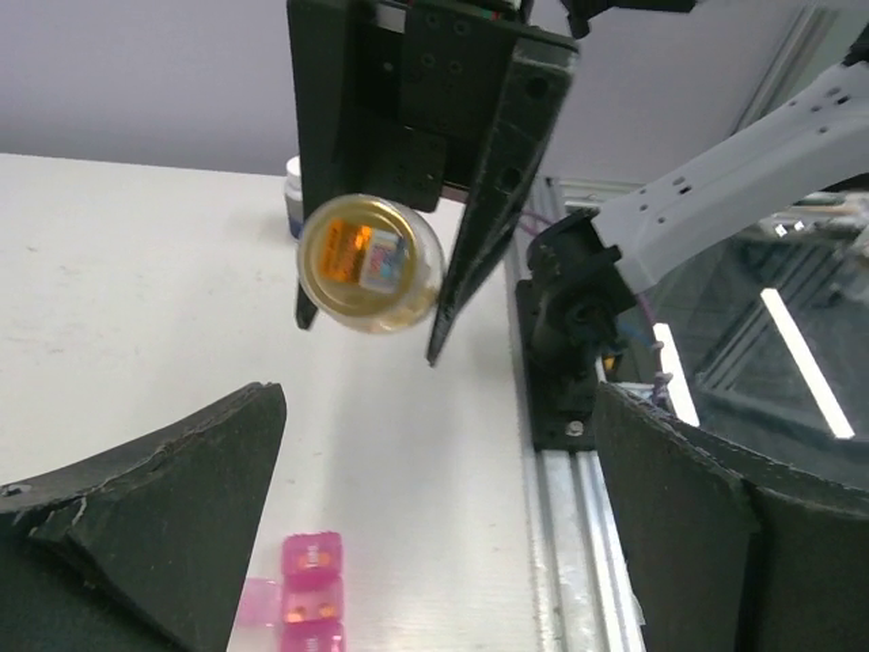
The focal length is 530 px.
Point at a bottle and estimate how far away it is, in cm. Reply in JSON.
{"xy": [372, 264], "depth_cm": 16.6}
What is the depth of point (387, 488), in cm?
41.7
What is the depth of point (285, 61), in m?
0.603
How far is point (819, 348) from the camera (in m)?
0.588
